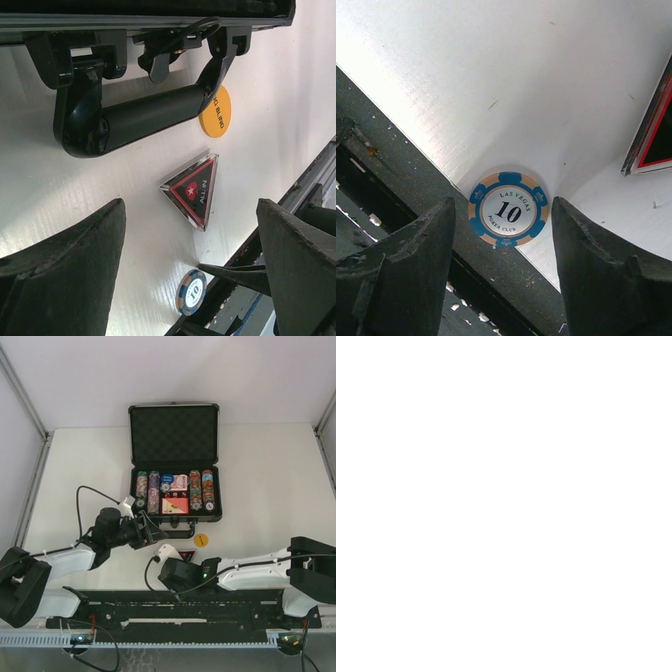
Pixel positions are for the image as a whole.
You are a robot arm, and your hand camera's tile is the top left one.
[request] What's the distance from the claw tips to the blue chip at [192, 290]?
[reply] 0.152 m
